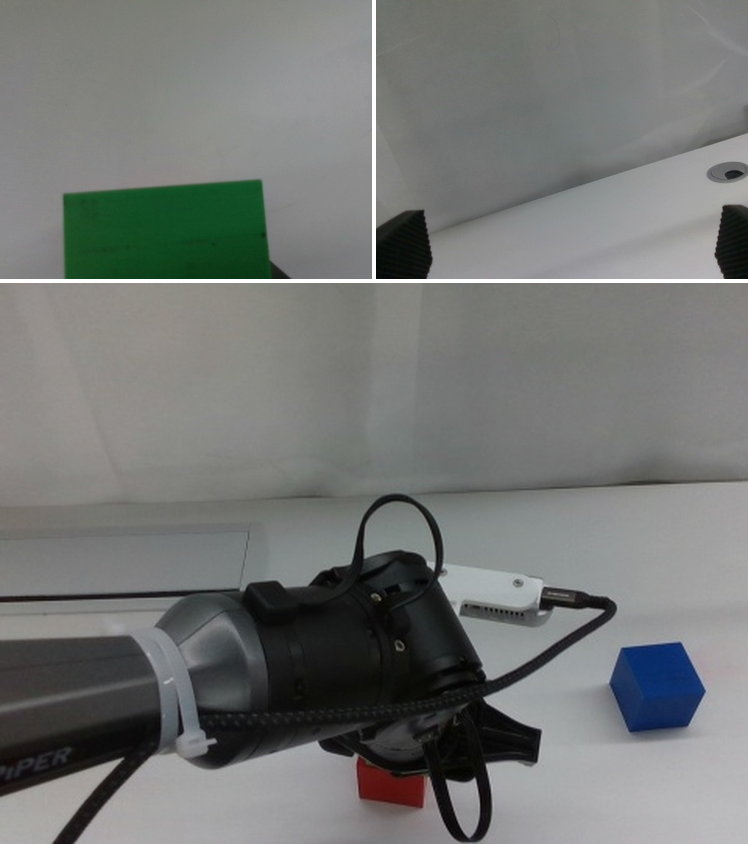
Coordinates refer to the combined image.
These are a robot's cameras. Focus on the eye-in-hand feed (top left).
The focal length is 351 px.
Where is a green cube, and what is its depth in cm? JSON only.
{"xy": [164, 231], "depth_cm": 8.4}
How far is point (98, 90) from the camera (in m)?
0.173
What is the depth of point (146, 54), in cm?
17.3
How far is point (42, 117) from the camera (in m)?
0.174
